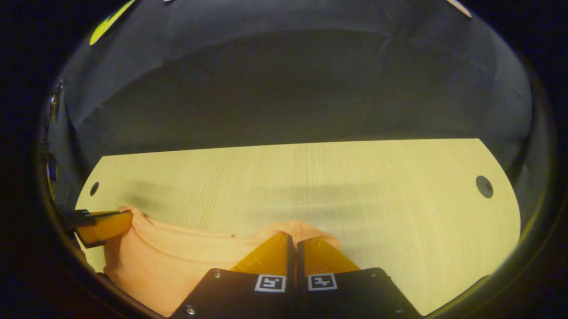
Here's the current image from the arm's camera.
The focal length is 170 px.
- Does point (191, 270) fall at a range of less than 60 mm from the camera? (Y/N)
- N
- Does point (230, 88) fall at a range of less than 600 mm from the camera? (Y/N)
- Y
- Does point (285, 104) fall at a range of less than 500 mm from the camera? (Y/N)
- Y
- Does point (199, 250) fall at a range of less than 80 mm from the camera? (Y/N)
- N
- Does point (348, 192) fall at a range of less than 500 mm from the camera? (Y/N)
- Y
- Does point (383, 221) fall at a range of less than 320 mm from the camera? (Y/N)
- Y
